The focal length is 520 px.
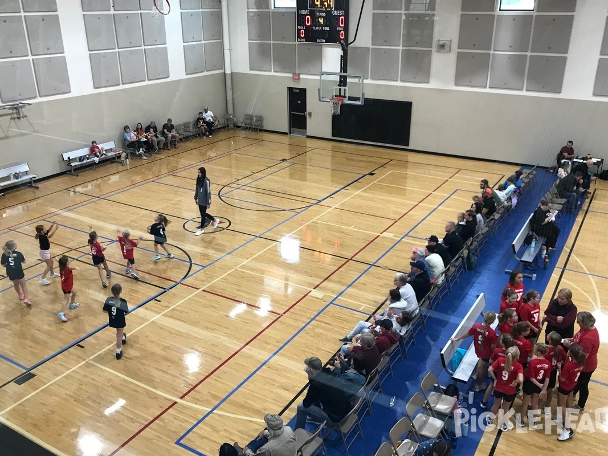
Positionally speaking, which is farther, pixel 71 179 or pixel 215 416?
pixel 71 179

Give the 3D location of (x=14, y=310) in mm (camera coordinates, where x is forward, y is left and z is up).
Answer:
(10209, 5637, -1615)

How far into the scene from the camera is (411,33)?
2013 cm

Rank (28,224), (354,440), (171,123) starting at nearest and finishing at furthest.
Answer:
(354,440)
(28,224)
(171,123)

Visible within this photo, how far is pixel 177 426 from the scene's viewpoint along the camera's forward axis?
7379mm

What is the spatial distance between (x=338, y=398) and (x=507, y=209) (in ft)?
31.3

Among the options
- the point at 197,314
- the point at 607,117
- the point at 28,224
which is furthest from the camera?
the point at 607,117

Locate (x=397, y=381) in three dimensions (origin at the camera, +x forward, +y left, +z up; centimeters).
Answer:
(819, -149, -243)

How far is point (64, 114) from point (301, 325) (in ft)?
43.4

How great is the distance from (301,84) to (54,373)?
17807mm

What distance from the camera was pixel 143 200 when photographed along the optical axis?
1598 cm

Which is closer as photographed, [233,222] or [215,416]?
[215,416]

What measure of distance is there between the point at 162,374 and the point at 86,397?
114 centimetres

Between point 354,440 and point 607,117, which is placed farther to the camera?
point 607,117

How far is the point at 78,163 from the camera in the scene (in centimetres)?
1881

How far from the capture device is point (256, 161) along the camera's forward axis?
66.9 ft

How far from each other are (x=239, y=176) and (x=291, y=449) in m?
13.4

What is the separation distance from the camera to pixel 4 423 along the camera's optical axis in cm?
741

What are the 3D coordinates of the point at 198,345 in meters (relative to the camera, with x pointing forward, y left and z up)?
(9.17, 1.87, -2.07)

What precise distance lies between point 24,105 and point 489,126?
16335 mm

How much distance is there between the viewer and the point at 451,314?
395 inches

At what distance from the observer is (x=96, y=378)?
329 inches

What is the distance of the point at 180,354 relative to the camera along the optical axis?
893cm
